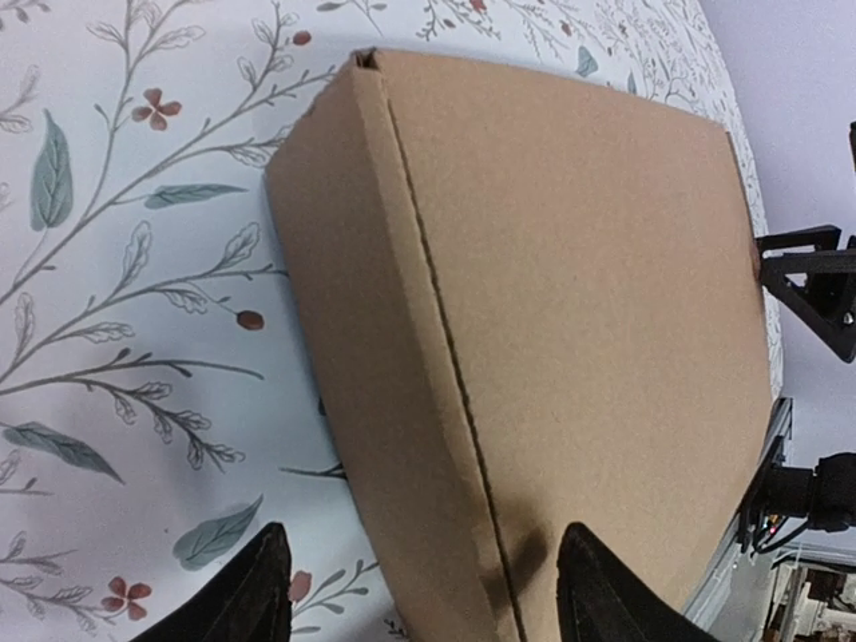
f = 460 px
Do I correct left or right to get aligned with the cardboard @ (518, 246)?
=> right
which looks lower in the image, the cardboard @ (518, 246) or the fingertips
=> the fingertips
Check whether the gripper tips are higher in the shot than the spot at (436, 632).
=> yes
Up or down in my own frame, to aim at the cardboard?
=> up
